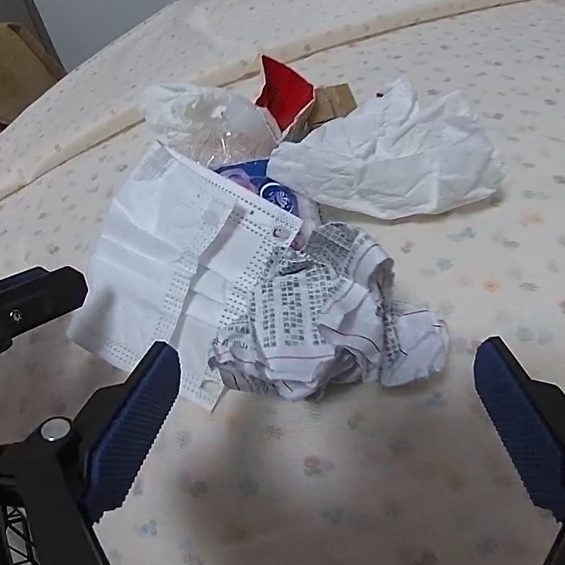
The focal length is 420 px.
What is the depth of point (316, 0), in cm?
50.7
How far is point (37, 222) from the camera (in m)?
0.281
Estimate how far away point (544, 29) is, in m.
0.370
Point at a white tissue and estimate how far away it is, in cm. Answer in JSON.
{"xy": [392, 160], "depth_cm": 19.2}
